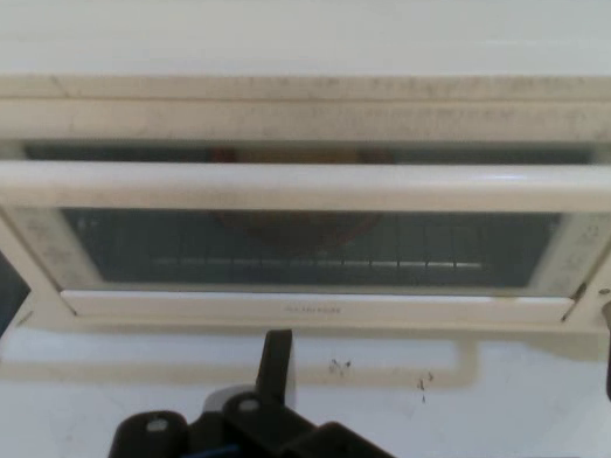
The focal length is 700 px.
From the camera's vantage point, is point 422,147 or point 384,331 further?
point 384,331

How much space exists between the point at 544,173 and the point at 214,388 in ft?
1.188

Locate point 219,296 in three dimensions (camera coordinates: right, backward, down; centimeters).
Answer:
(-6.7, -55.1, 5.2)

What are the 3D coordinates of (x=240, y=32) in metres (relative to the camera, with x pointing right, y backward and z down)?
(-0.033, -0.355, -0.099)

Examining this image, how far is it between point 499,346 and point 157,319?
0.288 m

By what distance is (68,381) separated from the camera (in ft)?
1.975

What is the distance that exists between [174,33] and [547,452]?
1.382 ft

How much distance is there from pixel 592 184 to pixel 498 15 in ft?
0.323

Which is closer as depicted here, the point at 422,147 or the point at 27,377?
the point at 422,147

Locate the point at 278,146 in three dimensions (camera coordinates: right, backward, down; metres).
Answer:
(-0.014, -0.381, -0.045)

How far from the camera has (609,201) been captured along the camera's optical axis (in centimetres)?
32.5

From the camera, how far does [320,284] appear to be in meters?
0.546

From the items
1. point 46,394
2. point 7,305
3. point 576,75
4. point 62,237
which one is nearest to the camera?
point 576,75

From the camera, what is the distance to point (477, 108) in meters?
0.353

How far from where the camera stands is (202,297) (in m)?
0.551

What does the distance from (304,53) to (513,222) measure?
20.1 centimetres

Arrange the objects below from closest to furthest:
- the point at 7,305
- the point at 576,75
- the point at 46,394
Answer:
the point at 576,75 < the point at 46,394 < the point at 7,305

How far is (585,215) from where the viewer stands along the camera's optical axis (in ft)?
1.439

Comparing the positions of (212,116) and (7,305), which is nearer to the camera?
(212,116)

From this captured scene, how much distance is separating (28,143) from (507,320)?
375 mm

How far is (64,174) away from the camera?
13.23 inches

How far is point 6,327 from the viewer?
65.6cm

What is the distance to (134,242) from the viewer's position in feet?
1.678
